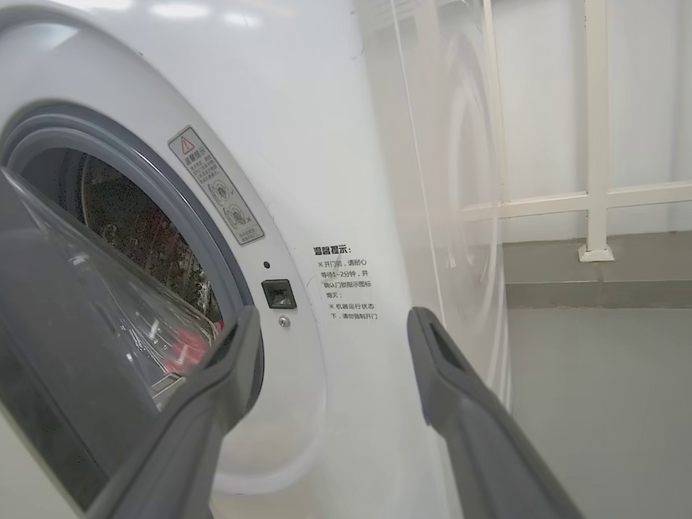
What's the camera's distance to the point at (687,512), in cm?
48.6 centimetres
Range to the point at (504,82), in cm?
110.7 centimetres
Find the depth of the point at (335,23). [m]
0.162 metres
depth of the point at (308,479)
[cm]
31.3 centimetres
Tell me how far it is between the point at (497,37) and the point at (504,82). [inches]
4.5 inches
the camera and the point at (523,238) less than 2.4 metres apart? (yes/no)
yes
